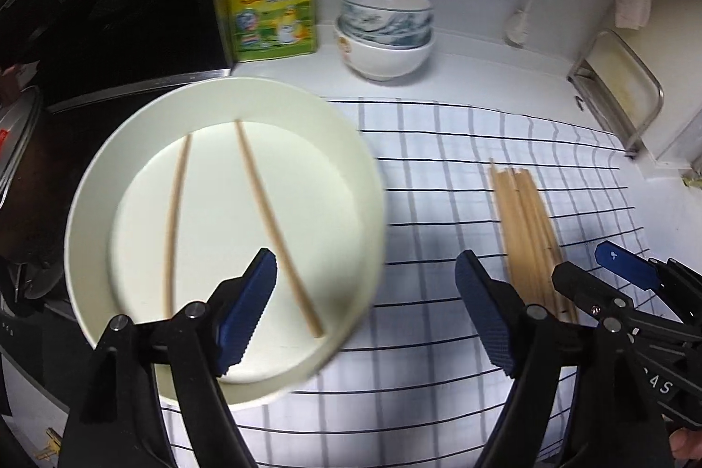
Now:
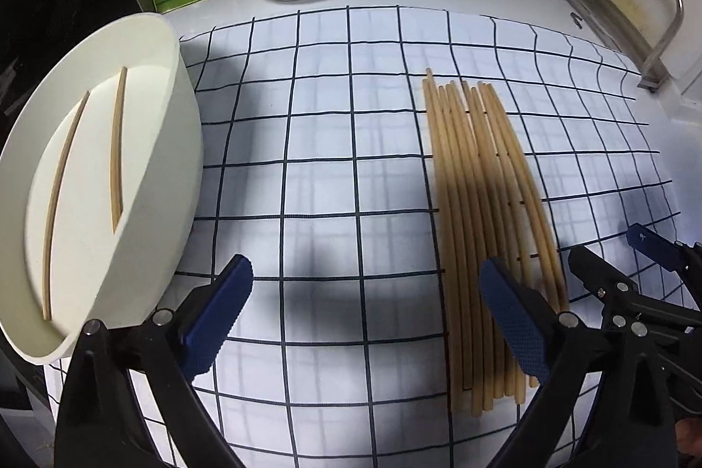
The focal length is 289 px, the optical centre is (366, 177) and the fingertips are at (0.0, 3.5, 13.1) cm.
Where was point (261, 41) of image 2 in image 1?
[371, 121]
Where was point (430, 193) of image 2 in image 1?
[501, 245]
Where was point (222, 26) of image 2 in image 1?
[333, 99]
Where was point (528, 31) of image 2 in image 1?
[550, 126]
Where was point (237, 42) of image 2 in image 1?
[350, 118]
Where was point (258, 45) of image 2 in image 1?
[368, 124]
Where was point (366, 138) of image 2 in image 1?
[462, 209]
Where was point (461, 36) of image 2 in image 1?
[509, 131]
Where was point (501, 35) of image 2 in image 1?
[533, 130]
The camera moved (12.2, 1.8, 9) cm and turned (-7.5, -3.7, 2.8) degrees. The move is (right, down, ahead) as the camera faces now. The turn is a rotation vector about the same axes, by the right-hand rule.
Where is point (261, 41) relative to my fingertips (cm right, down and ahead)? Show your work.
In image 1: (371, 121)
Lens distortion: too large to triangulate
Estimated depth ≈ 23.9 cm
Right of the camera ≈ -9.9 cm
Down from the camera ≈ -12.9 cm
Offset = (right, down, depth) - fingertips = (-9.9, -12.9, 23.9) - (0.0, 3.5, 13.1) = (-9.9, -16.4, 10.8) cm
Between the fingers? no
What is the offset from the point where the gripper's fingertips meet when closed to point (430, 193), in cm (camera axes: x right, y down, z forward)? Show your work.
In image 1: (501, 245)
Lens distortion: too large to triangulate
Estimated depth ≈ 18.5 cm
Right of the camera = (x - centre x) * depth / focal length = (430 - 366) * 18.5 / 289 = 4.1 cm
Down from the camera = (y - centre y) * depth / focal length = (193 - 177) * 18.5 / 289 = 1.0 cm
Offset = (right, down, depth) - fingertips = (4.1, 1.0, 18.5) - (0.0, 3.5, 13.1) = (4.1, -2.5, 5.4) cm
Between the fingers? no
